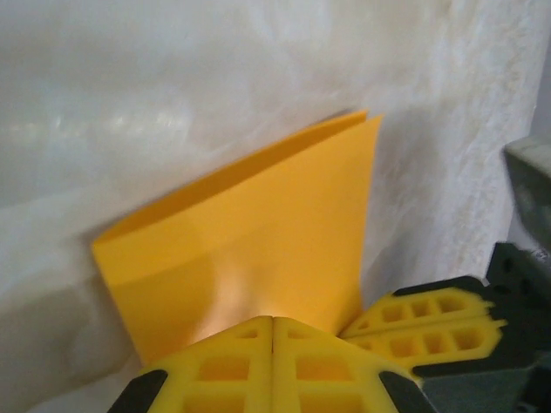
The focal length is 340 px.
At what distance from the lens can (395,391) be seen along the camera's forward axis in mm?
58

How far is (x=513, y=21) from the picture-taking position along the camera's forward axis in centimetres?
27.8

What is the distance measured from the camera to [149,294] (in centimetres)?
7.3

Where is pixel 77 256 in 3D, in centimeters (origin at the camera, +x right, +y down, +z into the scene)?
(-3.8, 0.9, 6.4)

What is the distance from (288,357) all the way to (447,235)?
0.229 meters

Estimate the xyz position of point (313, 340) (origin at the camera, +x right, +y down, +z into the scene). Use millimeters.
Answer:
(8, 30, 77)

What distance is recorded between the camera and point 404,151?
6.61 inches

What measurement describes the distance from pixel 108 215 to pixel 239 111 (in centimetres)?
4.0

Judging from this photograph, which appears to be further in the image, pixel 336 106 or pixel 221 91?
pixel 336 106

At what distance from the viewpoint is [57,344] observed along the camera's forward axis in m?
0.064

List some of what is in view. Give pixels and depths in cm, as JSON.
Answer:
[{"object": "paper", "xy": [258, 233], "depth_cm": 9.5}]

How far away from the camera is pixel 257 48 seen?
86 millimetres

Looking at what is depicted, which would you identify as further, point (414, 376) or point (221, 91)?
point (414, 376)

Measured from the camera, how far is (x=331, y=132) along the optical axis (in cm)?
11.5

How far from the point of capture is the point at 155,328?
0.077 metres

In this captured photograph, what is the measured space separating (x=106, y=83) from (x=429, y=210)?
0.200 meters

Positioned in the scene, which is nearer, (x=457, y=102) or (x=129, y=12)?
(x=129, y=12)
